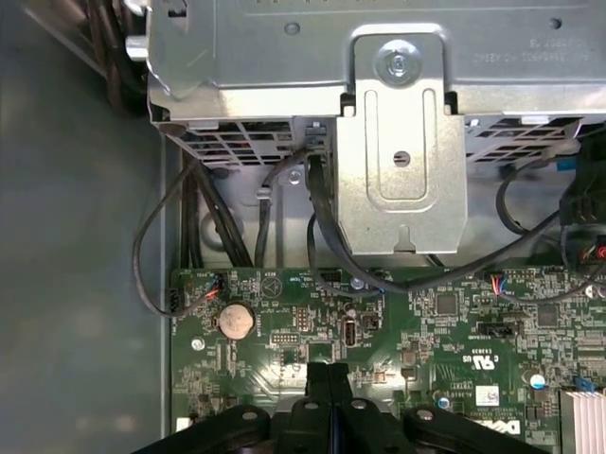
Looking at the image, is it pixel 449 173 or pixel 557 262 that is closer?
pixel 449 173

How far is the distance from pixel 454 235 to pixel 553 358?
13.7 centimetres

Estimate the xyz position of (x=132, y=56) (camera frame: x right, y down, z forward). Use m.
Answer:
(-0.040, -0.042, 0.089)

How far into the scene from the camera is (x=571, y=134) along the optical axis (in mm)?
156

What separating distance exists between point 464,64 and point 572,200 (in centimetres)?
8.2

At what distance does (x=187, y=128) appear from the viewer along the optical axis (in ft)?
0.515

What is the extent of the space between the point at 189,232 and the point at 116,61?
0.119m

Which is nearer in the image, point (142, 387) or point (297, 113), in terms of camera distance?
point (297, 113)

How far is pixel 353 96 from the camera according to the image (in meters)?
0.145

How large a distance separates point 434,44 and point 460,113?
0.028 m

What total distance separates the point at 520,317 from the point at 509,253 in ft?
0.133

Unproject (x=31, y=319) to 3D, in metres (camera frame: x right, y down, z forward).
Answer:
(-0.083, 0.027, 0.114)

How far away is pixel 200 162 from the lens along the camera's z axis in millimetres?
223

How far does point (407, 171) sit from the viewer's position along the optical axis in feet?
0.461

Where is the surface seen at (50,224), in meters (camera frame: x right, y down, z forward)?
(-0.083, -0.002, 0.124)

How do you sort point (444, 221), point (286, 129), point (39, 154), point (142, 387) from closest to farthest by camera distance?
point (39, 154) < point (444, 221) < point (286, 129) < point (142, 387)

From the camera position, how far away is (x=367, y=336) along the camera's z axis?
0.719 feet

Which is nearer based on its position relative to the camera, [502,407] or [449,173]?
[449,173]

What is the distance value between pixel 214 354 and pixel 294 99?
0.502 feet

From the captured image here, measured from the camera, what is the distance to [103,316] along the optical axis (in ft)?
0.512

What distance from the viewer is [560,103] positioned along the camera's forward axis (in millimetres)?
143

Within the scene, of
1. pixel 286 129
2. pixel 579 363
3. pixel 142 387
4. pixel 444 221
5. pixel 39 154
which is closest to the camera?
pixel 39 154

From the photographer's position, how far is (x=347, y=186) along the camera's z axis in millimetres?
141
